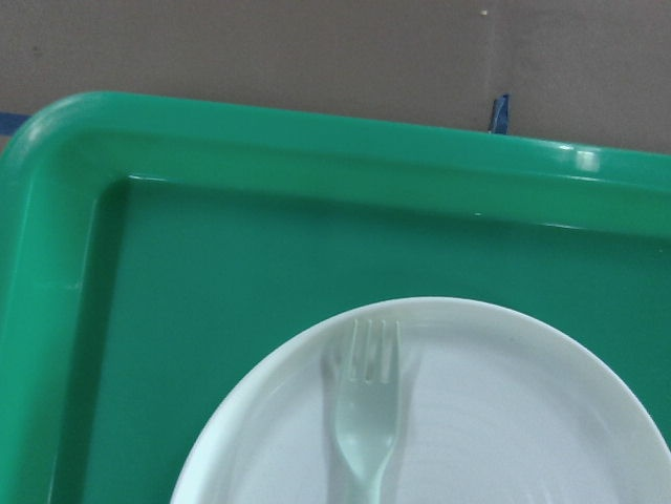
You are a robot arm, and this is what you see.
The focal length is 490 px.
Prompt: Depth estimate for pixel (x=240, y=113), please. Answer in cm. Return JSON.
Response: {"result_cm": 16.9}

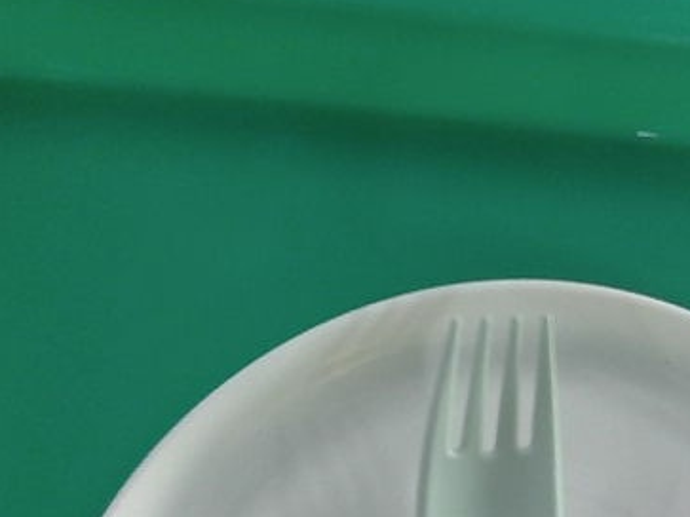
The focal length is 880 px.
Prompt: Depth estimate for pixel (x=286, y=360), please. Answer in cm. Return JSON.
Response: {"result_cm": 16.5}

